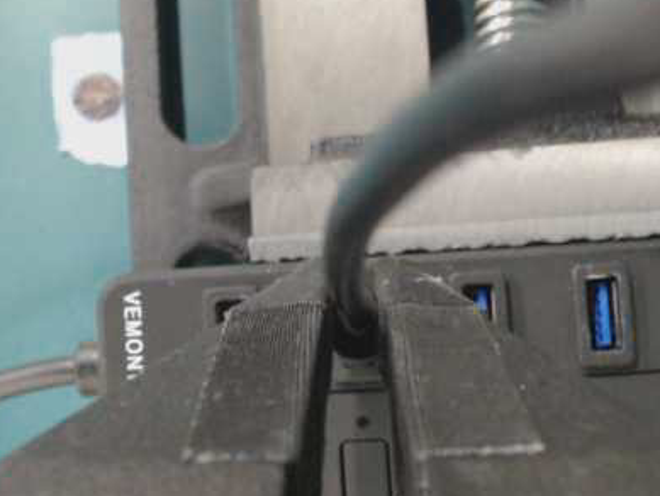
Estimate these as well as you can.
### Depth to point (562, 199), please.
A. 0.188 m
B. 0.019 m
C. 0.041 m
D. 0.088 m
A.

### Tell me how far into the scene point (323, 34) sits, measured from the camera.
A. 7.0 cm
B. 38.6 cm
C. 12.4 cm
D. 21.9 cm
D.

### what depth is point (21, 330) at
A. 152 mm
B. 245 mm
B.

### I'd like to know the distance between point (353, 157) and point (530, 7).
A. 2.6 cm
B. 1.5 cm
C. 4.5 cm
C.

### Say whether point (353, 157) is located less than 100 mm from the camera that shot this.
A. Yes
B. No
B.

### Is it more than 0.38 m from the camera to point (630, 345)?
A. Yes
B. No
B.

